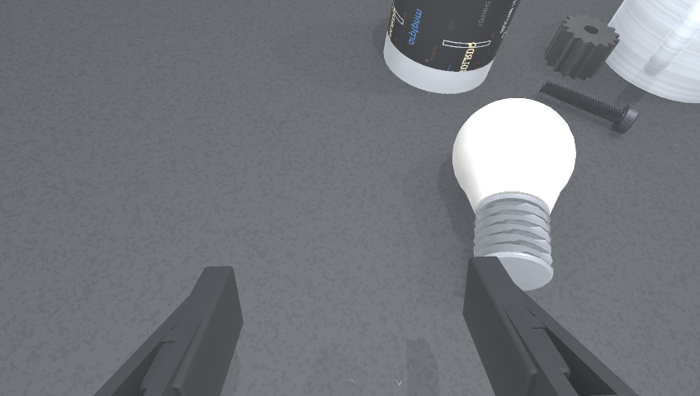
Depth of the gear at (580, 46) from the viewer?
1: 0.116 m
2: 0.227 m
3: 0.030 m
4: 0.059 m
2
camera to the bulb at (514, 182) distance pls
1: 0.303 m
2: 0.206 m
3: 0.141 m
3
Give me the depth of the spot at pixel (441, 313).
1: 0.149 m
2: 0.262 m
1
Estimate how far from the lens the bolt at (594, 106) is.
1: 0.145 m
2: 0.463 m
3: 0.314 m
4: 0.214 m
4
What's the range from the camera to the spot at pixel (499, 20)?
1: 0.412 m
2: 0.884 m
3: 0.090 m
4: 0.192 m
4
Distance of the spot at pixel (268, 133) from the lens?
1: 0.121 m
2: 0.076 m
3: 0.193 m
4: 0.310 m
3
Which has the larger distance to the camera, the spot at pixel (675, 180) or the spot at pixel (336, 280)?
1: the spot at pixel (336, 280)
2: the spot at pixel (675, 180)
2
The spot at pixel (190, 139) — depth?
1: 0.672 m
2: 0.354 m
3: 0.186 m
3
